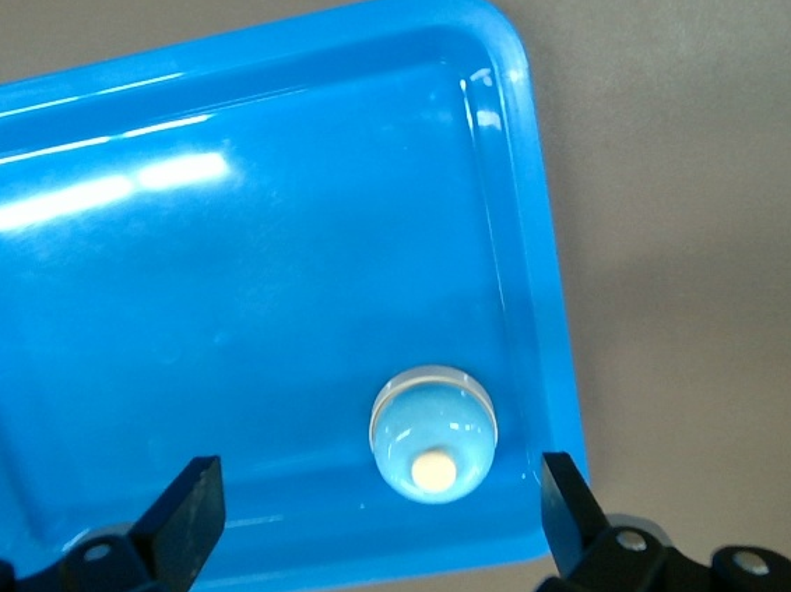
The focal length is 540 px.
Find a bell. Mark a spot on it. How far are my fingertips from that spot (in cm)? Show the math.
Where the fingertips would meet: at (381, 464), depth ≈ 16.4 cm
Bell: at (433, 430), depth ≈ 24.2 cm
Forward = object depth - fingertip depth = 24.2 - 16.4 = 7.8 cm
Right of the fingertips ≈ 1.8 cm
Down from the fingertips ≈ 1.4 cm
Straight-line distance = √(forward² + right² + down²) = √(7.8² + 1.8² + 1.4²) = 8.1 cm
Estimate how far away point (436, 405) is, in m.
0.248
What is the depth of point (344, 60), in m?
0.227
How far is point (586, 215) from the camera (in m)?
0.255
